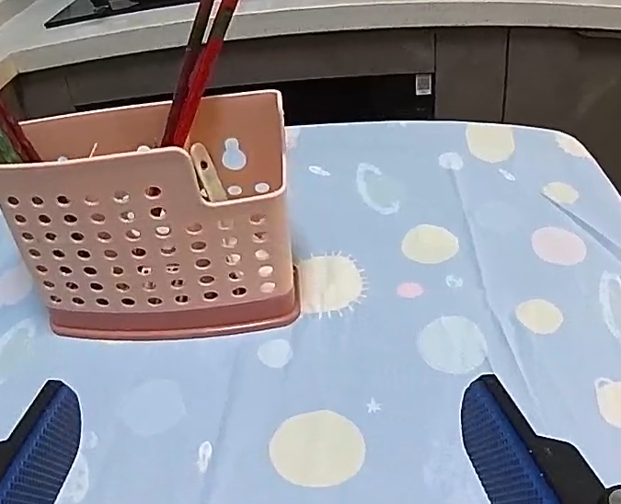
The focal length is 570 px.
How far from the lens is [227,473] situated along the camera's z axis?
0.300 metres

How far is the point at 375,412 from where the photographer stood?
1.071ft

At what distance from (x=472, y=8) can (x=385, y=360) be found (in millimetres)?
624

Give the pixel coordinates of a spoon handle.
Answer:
(209, 178)

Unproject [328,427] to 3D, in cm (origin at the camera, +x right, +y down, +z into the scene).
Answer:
(1.1, 10.1, 32.1)

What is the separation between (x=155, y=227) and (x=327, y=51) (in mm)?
589

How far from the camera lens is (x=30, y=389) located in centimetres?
34.6

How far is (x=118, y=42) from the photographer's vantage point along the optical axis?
79.4 cm

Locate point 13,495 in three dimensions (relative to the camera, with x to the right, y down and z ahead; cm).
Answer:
(-4.6, 3.9, 7.6)

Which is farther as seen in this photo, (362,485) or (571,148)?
(571,148)

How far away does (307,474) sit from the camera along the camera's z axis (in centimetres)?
29.8

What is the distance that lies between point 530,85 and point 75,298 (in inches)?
30.51

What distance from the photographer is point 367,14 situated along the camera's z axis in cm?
77.8

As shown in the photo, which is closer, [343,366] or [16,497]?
[16,497]

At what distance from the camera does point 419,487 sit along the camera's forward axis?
286mm

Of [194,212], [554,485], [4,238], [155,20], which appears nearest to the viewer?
[554,485]

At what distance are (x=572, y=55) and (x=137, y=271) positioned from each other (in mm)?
786

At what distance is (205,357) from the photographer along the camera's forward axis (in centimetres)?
36.7
